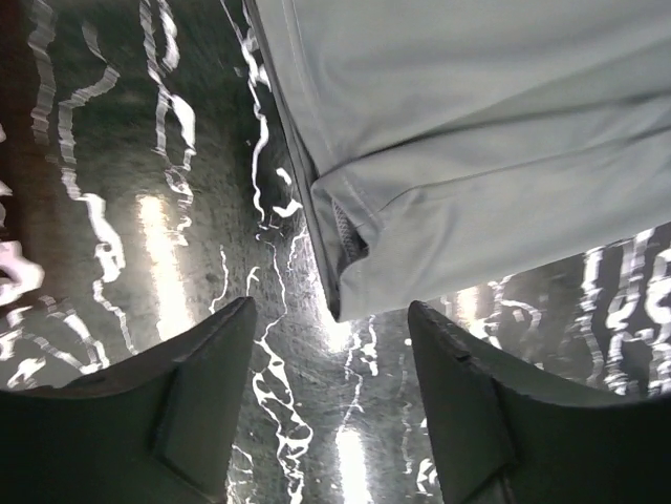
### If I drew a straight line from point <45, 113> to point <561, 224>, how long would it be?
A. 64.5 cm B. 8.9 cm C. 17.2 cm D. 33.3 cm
D

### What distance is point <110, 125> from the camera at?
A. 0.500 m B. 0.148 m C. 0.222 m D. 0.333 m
C

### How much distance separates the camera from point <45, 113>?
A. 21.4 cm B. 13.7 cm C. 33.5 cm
A

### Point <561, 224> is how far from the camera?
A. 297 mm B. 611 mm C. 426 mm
A

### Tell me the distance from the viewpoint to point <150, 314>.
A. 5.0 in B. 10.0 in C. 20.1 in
B

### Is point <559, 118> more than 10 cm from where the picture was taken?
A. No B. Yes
B

